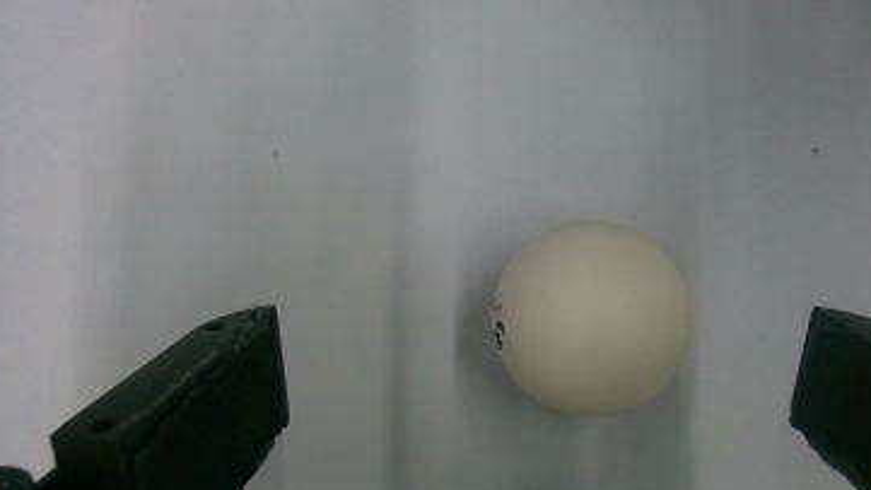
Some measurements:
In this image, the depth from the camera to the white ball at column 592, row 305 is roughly 9.4 centimetres.
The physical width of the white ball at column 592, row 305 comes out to 3.8 centimetres.
